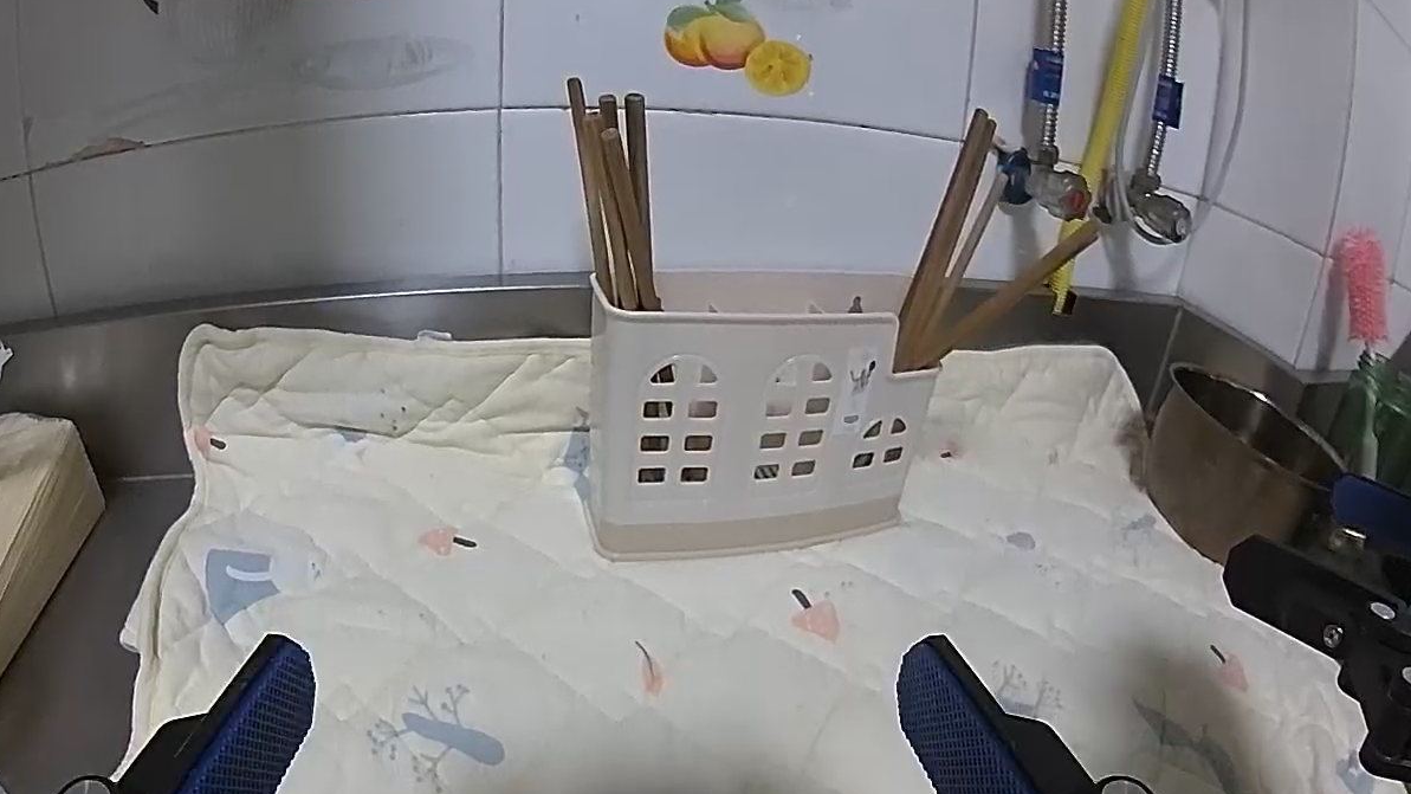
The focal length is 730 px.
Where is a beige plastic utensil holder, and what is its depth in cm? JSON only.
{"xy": [752, 412], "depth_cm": 35.6}
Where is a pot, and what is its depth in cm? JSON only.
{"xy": [1205, 433], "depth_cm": 37.0}
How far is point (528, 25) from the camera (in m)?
0.38
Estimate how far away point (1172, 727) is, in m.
0.27
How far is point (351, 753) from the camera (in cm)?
27.1
